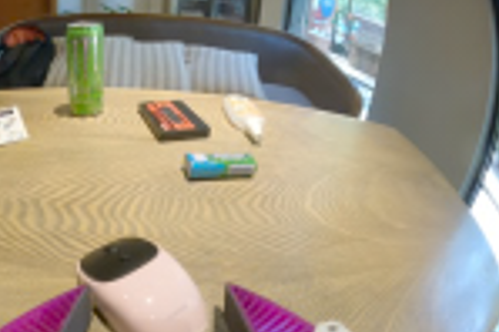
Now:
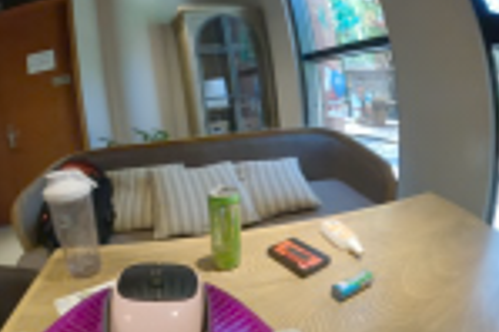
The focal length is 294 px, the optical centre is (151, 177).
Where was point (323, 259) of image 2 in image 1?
[198, 128]
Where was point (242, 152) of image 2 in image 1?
[197, 36]
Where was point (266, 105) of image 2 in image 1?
[248, 8]
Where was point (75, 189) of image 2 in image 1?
out of view
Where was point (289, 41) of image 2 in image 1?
out of view
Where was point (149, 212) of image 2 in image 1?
hidden
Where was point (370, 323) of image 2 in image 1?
[217, 224]
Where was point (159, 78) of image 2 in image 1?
out of view
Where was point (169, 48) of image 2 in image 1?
out of view
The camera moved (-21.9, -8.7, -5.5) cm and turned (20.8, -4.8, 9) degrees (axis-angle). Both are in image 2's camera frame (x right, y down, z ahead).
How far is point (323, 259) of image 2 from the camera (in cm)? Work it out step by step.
Match in image 1: (198, 128)
Lens distortion: too large to triangulate
Estimated depth ≈ 46.0 cm
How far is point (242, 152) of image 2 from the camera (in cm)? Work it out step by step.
Match in image 1: (197, 36)
Lens distortion: too large to triangulate
Estimated depth ≈ 152.8 cm
